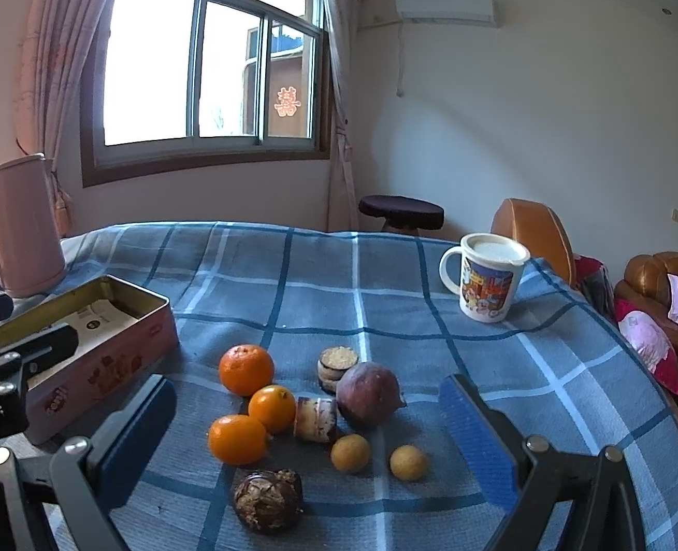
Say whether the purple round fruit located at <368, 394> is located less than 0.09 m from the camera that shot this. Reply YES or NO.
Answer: NO
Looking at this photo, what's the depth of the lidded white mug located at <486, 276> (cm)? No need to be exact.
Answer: 37 cm
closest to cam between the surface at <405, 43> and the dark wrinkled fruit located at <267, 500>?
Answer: the dark wrinkled fruit located at <267, 500>
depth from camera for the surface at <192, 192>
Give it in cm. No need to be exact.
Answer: 144 cm
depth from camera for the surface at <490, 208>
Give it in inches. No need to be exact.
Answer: 90 in
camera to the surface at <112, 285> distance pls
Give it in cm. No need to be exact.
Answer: 33 cm
